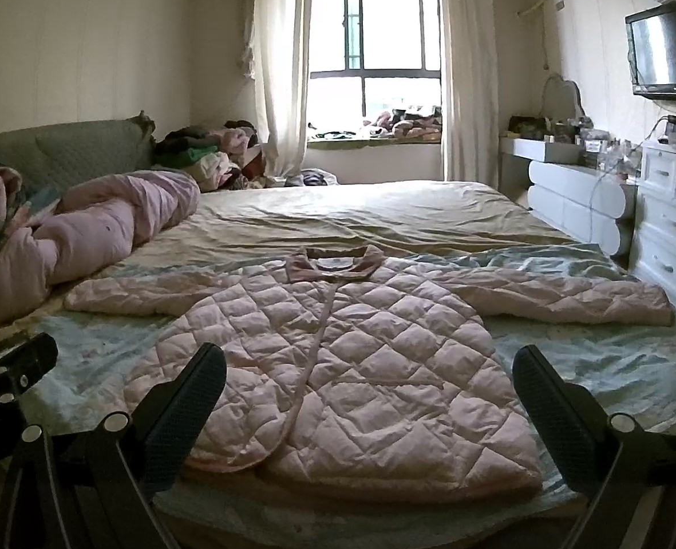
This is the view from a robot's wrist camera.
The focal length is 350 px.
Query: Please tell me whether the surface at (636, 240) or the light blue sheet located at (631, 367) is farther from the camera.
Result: surface at (636, 240)
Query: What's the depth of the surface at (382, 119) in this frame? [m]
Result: 2.989
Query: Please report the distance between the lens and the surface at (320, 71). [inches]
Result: 126.2
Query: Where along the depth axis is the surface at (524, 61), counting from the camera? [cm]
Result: 237.2
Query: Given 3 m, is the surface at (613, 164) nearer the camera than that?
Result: yes
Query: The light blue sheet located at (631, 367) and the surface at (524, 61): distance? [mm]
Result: 3100
